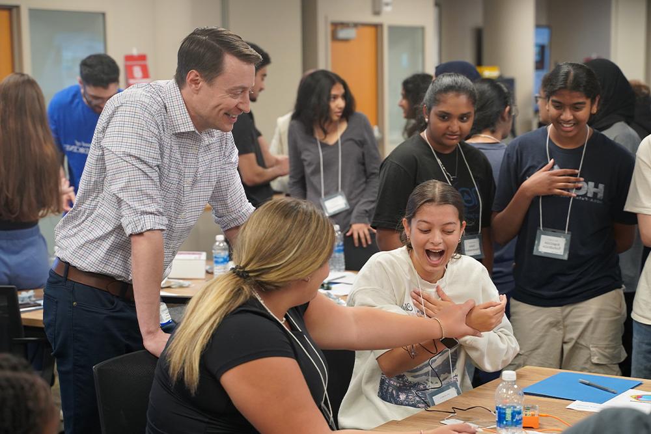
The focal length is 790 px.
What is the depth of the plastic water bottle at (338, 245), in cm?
449.2
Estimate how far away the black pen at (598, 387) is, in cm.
237.9
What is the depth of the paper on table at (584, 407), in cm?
222.3
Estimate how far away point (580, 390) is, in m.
2.387
